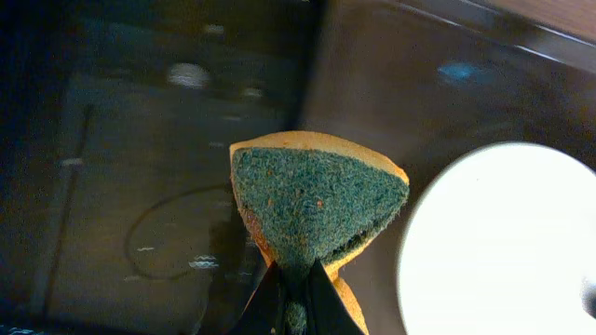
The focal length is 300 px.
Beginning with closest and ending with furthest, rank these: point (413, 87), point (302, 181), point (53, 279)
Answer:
1. point (302, 181)
2. point (53, 279)
3. point (413, 87)

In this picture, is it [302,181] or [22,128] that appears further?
[22,128]

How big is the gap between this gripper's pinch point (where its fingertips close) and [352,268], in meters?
0.130

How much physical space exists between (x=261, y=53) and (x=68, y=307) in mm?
204

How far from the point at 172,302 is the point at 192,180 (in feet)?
0.260

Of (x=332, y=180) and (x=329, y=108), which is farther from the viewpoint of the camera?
(x=329, y=108)

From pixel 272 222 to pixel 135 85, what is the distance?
16.8 centimetres

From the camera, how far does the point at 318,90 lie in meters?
0.217

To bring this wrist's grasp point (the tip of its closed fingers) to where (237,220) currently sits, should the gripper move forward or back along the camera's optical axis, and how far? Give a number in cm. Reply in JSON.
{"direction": "forward", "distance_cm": 10.7}

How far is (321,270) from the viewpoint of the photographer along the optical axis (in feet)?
0.261

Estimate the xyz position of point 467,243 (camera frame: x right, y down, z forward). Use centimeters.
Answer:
(12.8, 5.7, 22.9)

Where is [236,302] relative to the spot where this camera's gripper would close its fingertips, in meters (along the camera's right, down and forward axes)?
(-0.041, 0.055, 0.104)

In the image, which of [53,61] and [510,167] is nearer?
[53,61]

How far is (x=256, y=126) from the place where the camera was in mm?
208

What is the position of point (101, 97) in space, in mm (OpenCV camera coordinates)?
(-127, -46, 193)

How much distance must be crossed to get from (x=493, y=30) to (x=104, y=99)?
0.967 ft

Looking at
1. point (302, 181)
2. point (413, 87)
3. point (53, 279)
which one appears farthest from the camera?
point (413, 87)

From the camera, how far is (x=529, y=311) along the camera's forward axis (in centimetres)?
23.3

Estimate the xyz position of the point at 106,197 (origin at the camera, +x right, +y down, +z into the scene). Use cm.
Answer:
(-12.2, 1.9, 19.0)

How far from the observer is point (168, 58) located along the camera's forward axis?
20.1cm

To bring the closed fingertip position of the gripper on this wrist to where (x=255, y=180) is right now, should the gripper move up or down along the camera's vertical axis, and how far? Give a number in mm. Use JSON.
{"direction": "up", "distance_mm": 30}

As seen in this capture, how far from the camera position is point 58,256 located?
184mm

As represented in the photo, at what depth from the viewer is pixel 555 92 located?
25.1cm

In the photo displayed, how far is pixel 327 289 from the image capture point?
0.069m

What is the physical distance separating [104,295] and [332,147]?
184mm

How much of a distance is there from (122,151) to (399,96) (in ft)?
0.648

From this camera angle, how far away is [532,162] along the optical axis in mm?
240
